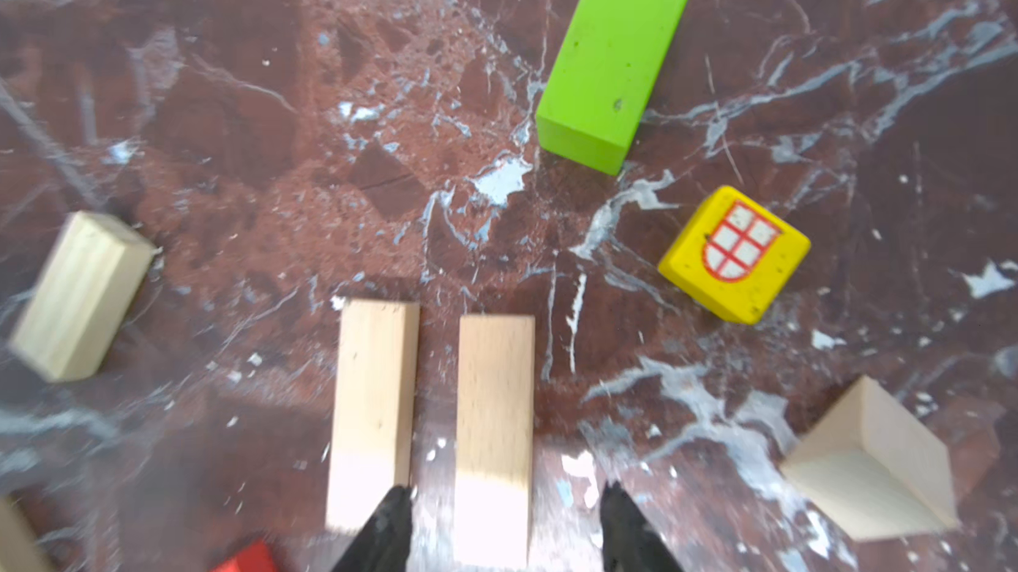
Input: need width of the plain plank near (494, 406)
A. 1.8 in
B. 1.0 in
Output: B. 1.0 in
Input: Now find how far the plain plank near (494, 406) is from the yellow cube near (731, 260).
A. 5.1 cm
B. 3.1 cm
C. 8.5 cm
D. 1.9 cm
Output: C. 8.5 cm
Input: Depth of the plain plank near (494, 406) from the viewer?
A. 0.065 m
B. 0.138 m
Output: B. 0.138 m
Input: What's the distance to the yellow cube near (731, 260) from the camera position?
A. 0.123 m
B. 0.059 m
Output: A. 0.123 m
